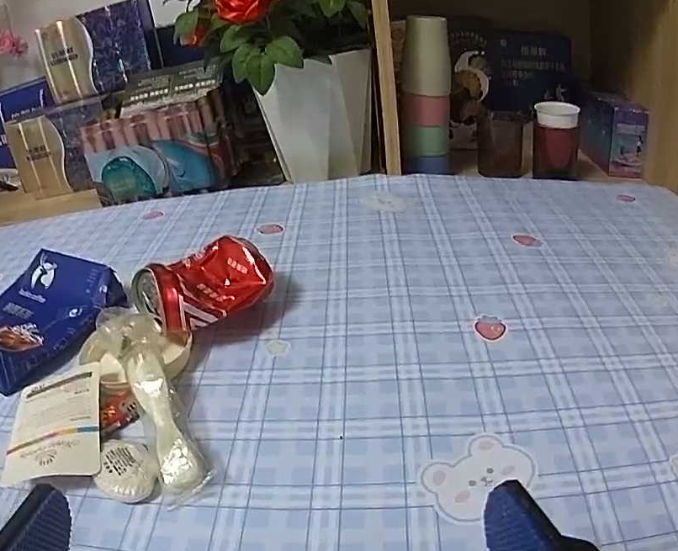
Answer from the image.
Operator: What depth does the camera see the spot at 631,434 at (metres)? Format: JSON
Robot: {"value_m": 0.279}
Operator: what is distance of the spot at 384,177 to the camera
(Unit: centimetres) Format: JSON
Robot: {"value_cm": 66.1}
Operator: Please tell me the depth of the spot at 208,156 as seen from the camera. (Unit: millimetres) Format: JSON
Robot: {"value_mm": 677}
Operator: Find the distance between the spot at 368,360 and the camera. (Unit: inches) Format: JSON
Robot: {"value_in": 14.1}
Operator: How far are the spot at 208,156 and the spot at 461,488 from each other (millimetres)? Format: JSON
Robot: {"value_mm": 556}
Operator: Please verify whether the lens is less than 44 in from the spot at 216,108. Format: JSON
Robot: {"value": true}
